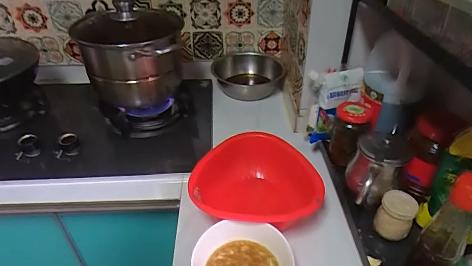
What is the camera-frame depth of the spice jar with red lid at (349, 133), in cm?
68.7
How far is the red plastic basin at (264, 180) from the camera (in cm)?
65.1
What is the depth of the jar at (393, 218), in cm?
55.3
